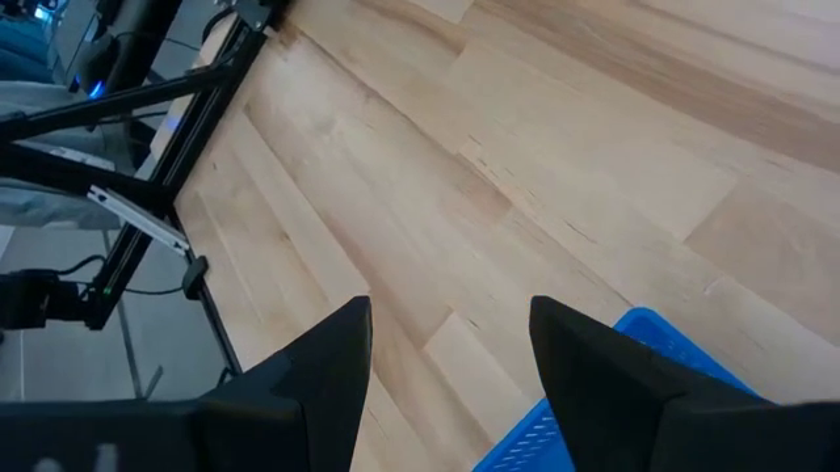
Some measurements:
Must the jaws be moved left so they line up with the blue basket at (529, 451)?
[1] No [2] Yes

[1]

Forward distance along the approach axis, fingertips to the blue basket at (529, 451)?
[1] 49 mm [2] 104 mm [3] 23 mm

[2]

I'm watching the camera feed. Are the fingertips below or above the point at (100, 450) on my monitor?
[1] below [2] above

[2]

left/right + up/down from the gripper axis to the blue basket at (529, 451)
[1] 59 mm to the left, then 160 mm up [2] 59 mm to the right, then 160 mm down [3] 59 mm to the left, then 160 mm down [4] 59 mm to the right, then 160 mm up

[2]

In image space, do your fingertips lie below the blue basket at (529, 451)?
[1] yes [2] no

[2]

